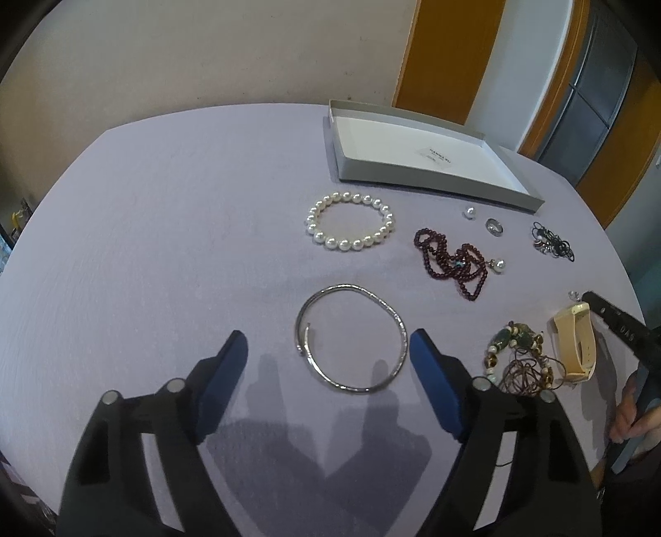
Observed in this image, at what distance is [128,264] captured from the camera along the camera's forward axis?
159mm

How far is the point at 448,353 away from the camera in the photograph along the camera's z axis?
0.151m

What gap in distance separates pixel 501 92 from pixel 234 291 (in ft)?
2.021

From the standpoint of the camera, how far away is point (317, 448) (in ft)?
0.366

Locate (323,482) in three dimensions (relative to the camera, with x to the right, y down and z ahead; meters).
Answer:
(-0.003, 0.113, 0.100)

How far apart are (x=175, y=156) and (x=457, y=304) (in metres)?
0.343

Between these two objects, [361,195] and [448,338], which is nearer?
[448,338]

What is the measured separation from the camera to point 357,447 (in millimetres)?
114

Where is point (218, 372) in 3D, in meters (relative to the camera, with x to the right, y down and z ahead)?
(-0.040, 0.037, 0.080)

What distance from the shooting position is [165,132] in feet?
0.958

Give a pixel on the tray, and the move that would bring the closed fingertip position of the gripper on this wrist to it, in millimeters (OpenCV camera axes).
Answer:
(413, 176), offset (85, -130, 105)

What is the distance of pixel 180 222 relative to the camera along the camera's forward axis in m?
0.190

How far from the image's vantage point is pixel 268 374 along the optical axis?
0.133m

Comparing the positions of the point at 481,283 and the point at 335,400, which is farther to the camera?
the point at 481,283

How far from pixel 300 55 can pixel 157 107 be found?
0.982ft

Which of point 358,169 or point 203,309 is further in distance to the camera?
point 358,169

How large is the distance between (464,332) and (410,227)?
0.338 ft

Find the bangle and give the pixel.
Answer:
(352, 337)

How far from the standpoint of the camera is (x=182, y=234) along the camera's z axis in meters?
0.183
